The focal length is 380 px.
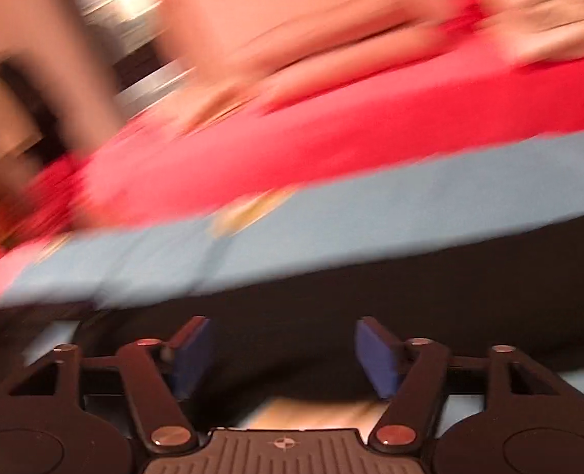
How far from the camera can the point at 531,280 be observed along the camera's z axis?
187 millimetres

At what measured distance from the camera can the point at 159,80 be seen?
2153 millimetres

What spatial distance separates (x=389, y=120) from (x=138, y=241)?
0.54 m

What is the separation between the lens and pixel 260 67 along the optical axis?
93.0cm

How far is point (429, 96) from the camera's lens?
0.69 metres

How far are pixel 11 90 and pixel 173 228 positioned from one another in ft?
7.00

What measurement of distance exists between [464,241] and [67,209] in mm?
2388

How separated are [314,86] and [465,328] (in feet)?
2.64

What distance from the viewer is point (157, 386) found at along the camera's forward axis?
0.233ft

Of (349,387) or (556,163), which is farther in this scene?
(556,163)

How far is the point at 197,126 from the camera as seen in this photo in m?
1.20

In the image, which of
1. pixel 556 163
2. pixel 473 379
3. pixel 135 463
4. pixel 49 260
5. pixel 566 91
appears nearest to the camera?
pixel 135 463

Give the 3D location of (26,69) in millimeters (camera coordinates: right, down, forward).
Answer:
(-1618, -1023, 1757)

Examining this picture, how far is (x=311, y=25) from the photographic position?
82.2 cm

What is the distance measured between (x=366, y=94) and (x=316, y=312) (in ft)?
2.11

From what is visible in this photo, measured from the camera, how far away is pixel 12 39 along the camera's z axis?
165.7 centimetres

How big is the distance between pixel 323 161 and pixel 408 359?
790 mm

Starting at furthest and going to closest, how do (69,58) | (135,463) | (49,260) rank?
(69,58) > (49,260) > (135,463)

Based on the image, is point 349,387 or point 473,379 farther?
point 349,387

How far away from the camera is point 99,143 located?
212.9 centimetres

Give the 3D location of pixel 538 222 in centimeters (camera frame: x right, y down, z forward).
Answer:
(17.2, -0.9, 22.7)

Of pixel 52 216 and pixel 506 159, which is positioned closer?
pixel 506 159

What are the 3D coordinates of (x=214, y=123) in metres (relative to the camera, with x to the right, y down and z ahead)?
(-0.239, -0.349, 1.130)
